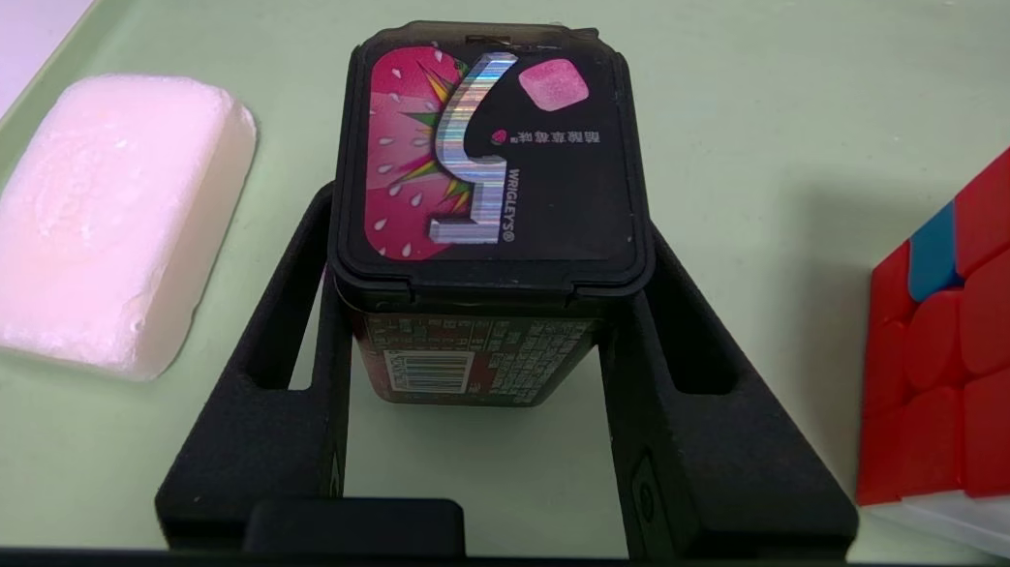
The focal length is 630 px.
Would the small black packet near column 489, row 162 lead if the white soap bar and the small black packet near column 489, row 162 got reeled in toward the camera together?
Yes.
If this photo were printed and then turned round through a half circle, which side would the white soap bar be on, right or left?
Right.
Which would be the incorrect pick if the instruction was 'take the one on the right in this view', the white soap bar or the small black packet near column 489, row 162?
The white soap bar.
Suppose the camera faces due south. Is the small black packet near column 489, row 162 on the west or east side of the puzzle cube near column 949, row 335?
East.
